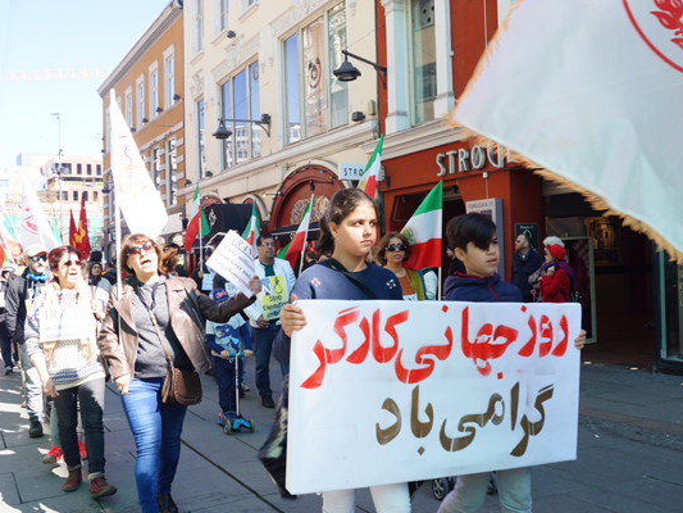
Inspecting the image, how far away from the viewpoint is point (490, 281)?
132 inches

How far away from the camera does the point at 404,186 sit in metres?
12.9

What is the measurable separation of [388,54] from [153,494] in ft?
36.0

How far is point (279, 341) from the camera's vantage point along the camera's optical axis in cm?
286

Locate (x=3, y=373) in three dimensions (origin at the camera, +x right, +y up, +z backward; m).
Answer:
(-5.77, -2.00, -11.08)

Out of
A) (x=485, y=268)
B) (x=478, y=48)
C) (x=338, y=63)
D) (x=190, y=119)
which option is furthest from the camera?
(x=190, y=119)

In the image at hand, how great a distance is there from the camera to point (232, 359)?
22.4 feet

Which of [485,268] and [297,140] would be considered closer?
[485,268]

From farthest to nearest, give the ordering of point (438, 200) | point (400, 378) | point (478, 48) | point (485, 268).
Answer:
1. point (478, 48)
2. point (438, 200)
3. point (485, 268)
4. point (400, 378)

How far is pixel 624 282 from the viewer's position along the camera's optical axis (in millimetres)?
16552

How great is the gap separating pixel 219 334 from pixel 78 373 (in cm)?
232

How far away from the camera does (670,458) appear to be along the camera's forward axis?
5.24m

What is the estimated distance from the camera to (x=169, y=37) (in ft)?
88.8

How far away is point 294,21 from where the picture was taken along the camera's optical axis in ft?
55.9

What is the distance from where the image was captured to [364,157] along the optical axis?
14.3 m

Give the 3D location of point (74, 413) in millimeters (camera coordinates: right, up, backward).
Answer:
(-1984, -1168, -4838)

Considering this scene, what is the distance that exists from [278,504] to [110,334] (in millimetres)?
1590

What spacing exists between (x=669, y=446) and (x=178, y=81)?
2404cm

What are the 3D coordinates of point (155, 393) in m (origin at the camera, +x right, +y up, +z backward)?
(-1.13, -0.83, -3.97)

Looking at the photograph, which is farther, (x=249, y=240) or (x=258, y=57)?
(x=258, y=57)

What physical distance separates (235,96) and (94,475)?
18.1 metres

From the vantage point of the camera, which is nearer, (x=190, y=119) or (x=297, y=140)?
(x=297, y=140)

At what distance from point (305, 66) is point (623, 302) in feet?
33.3
